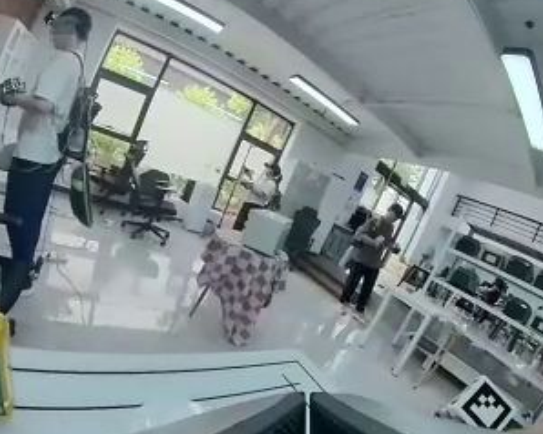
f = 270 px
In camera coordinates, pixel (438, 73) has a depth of 247 cm.
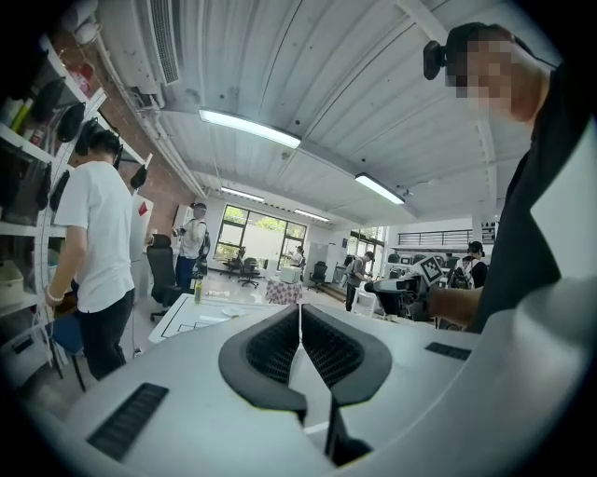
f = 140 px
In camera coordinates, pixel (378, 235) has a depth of 529 cm.
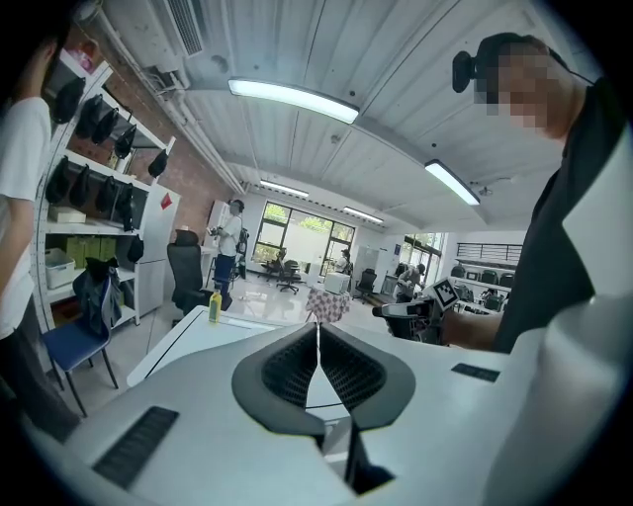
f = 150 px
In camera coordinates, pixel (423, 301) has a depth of 27 cm.
